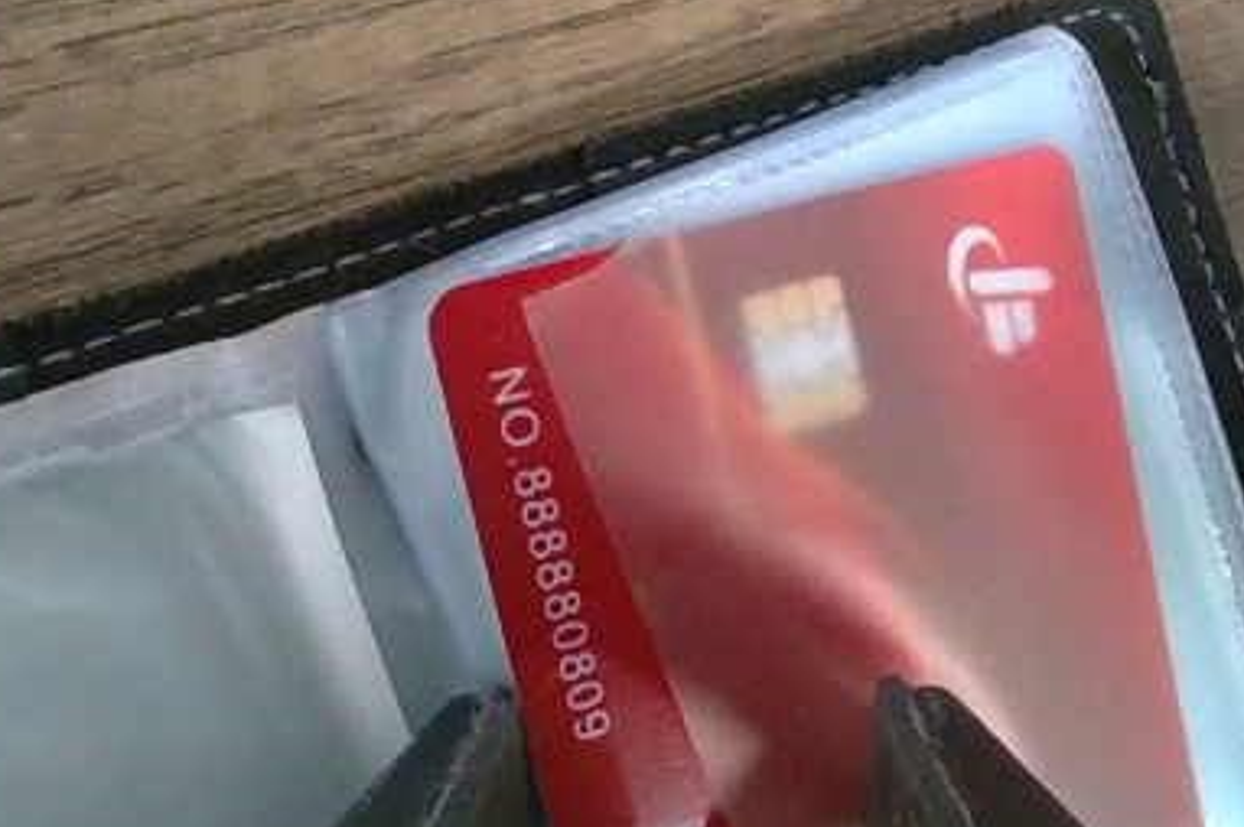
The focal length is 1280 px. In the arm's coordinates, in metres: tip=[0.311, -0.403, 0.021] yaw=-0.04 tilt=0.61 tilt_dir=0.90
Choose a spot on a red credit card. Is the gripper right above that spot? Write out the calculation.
Red credit card: at (796, 454)
Spot straight below the gripper: (699, 761)
Error right in the image: about 0.009 m
Error up in the image: about 0.022 m
Image right, in the arm's axes = (cos(yaw), sin(yaw)) = (cos(-0.04), sin(-0.04)) = (0.999, -0.040)
Image up, in the arm's axes = (-sin(yaw), cos(yaw)) = (0.040, 0.999)
Move = error right * image right + error up * image up = 0.009 * (0.999, -0.040) + 0.022 * (0.040, 0.999) = (0.010, 0.022) m
Target = tip + move = (0.311, -0.403) + (0.010, 0.022) = (0.321, -0.381) m
Distance to move = sqrt(0.010^2 + 0.022^2) = 0.024 m
Lined up (within 0.02 m)? 0.024 >= 0.02, so no
